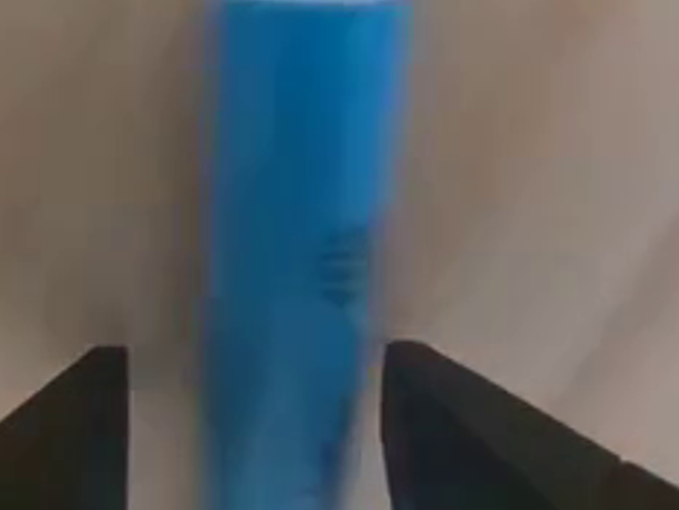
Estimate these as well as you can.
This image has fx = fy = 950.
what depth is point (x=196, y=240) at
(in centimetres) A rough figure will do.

11 cm

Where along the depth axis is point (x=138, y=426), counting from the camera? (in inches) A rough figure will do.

5 in

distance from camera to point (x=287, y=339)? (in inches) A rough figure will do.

4 in

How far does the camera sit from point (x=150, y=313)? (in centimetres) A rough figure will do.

11 cm

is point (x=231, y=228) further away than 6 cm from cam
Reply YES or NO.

YES

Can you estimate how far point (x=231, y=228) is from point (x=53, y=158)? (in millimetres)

22 mm

